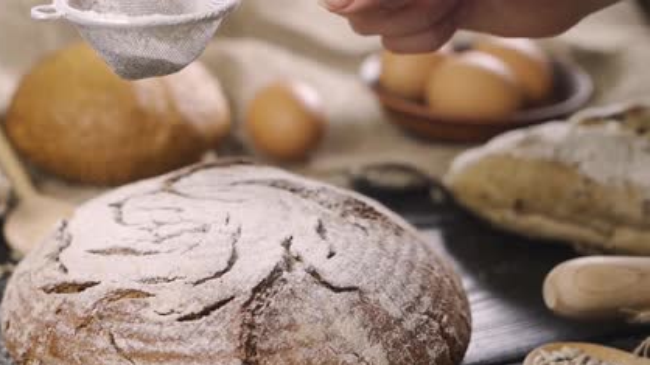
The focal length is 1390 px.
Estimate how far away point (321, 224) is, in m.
0.721
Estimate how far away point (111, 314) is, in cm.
68.4
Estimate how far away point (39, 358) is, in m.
0.700
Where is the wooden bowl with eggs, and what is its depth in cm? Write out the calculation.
Position in the image: (476, 90)
Opposite edges: (373, 90), (591, 90)
Size in the image = 591 - 373 = 218 px
Real size ≈ 15.1 cm
Depth = focal length × real size / size in the image = 1390 × 15.1 / 218 = 96.3 cm
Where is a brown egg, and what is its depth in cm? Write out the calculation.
Position in the image: (475, 87)
Opposite edges: (428, 84), (521, 90)
Size in the image = √((521 - 428)² + (90 - 84)²) = 93 px
Real size ≈ 6.3 cm
Depth = focal length × real size / size in the image = 1390 × 6.3 / 93 = 94.2 cm
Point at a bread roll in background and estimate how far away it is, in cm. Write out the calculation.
Position in the image: (114, 118)
Opposite edges: (6, 115), (229, 123)
Size in the image = √((229 - 6)² + (123 - 115)²) = 223 px
Real size ≈ 14.9 cm
Depth = focal length × real size / size in the image = 1390 × 14.9 / 223 = 92.9 cm
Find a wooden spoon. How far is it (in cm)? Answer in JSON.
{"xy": [30, 201], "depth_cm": 90.7}
